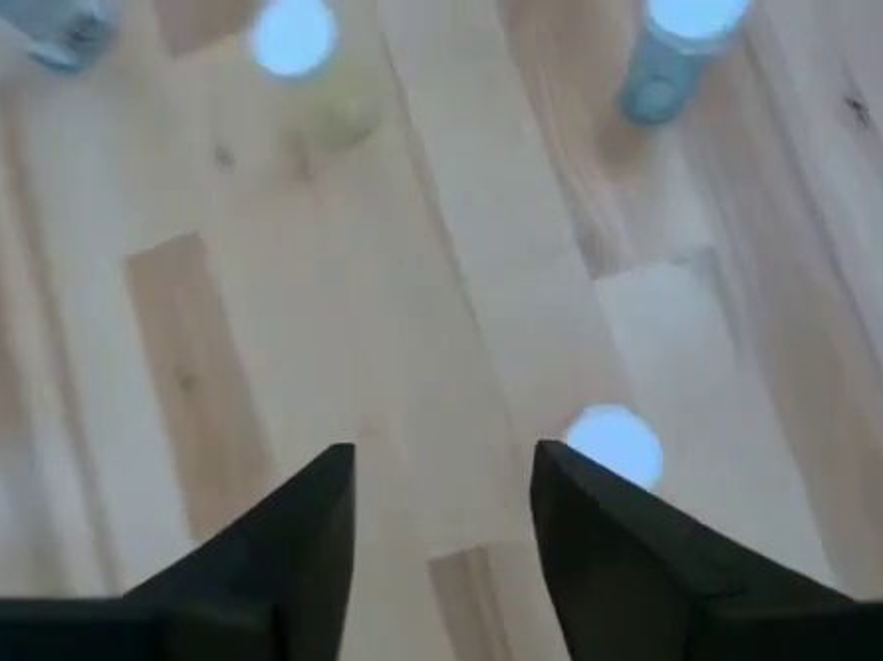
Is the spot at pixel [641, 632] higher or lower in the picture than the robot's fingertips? Lower.
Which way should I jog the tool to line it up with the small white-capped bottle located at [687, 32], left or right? Right.
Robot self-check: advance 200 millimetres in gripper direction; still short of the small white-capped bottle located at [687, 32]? Nope.
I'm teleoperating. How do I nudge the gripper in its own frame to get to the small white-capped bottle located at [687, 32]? Right 72 millimetres, up 78 millimetres and forward 100 millimetres.
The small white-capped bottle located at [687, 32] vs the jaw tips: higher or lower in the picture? Higher.
